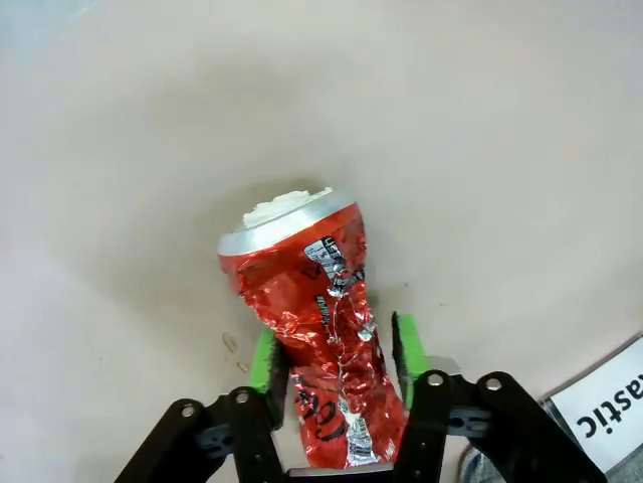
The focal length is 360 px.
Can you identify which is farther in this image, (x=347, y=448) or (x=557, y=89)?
(x=557, y=89)

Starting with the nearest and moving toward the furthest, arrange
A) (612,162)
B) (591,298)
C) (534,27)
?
(534,27) → (612,162) → (591,298)

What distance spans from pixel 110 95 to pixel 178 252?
7.4 centimetres

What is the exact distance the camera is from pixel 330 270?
0.112 meters

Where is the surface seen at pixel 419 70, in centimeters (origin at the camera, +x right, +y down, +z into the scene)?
(4.2, -7.5, 14.0)

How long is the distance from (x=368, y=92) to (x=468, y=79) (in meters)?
0.049

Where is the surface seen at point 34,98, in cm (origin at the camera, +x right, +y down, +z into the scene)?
(-12.9, -6.7, 11.7)

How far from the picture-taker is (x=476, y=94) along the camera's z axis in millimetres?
145

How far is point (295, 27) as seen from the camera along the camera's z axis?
0.129 metres

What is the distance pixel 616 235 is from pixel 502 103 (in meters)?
0.124

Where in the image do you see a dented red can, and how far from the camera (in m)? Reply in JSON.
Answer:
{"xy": [306, 303], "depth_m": 0.115}

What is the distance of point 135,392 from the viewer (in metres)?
0.161

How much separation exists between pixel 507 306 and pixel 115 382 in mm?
211

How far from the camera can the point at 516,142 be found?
154 millimetres

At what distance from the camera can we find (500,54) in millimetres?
141

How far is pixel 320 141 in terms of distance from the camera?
14.3 centimetres

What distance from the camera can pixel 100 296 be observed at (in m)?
0.146

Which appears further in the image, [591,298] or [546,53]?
[591,298]
